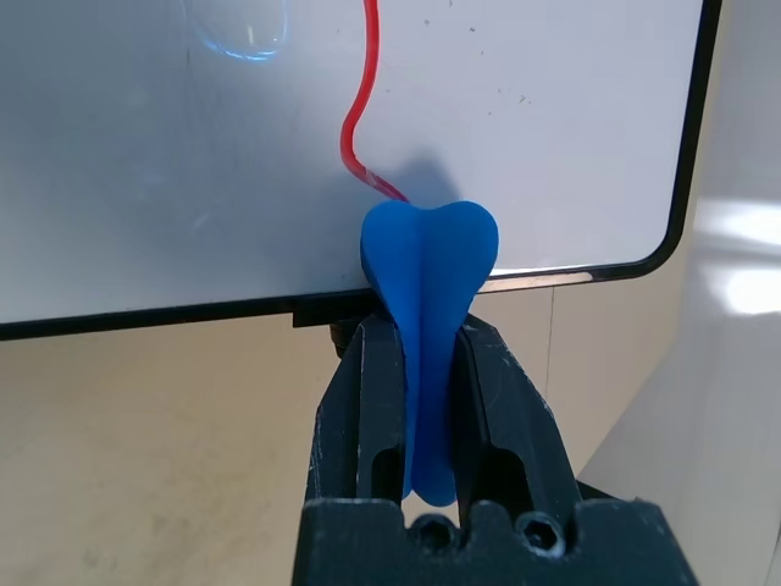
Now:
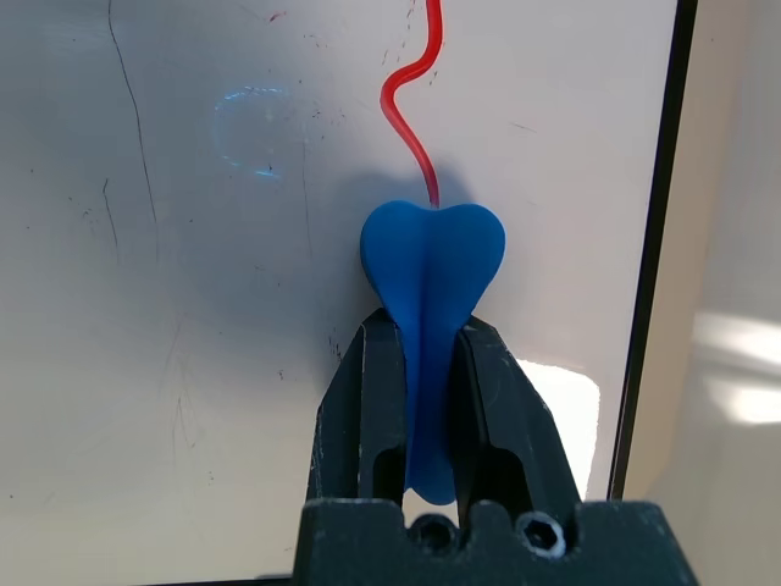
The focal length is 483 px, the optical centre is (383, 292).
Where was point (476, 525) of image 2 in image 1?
on the gripper
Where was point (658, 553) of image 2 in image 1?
on the gripper
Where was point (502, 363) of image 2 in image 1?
on the gripper
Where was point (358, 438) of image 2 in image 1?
on the gripper
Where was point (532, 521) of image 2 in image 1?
on the gripper
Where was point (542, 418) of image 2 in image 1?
on the gripper
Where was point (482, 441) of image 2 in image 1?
on the gripper
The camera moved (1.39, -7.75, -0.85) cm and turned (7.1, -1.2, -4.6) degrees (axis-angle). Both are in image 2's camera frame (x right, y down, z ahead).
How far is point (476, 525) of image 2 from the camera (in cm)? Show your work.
Match in image 1: it moves with the camera, so can't triangulate
Estimated depth ≈ 6.1 cm
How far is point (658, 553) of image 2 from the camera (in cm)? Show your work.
Match in image 1: it moves with the camera, so can't triangulate
Estimated depth ≈ 5.9 cm
